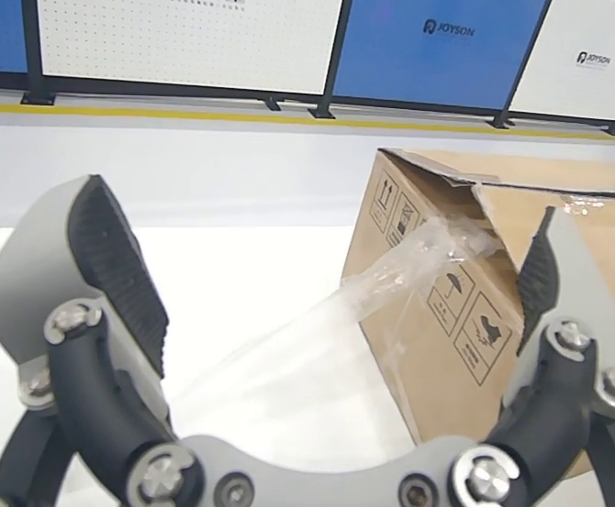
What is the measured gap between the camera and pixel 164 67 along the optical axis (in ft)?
6.89

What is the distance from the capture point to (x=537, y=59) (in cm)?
284.3

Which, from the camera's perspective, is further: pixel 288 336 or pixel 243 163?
pixel 243 163

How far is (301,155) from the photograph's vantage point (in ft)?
6.82

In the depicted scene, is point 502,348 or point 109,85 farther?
point 109,85

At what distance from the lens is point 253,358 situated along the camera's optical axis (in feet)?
1.28

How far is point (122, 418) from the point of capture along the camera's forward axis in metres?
0.07

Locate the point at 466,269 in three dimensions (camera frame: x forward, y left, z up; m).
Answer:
(0.278, -0.101, -0.010)

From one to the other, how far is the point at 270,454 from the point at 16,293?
11.13 inches

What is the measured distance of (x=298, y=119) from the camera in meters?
2.42

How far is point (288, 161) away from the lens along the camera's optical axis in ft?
6.59

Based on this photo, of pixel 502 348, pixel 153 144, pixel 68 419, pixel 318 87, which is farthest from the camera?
pixel 318 87

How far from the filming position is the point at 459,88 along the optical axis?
277.5 cm

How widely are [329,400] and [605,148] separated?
12.339 feet

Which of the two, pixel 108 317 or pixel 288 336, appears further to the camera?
pixel 288 336

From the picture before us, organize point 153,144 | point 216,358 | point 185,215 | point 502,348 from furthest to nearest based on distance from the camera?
point 153,144 → point 185,215 → point 216,358 → point 502,348

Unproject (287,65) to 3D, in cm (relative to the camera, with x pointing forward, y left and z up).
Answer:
(230.2, 10.9, 103.0)

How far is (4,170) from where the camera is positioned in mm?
1521

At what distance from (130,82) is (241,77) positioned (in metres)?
0.56

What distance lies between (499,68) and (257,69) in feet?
5.53

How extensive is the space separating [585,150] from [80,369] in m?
3.72

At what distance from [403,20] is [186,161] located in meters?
1.53

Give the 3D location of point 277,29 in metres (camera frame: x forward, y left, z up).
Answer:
(2.166, 0.159, 1.171)
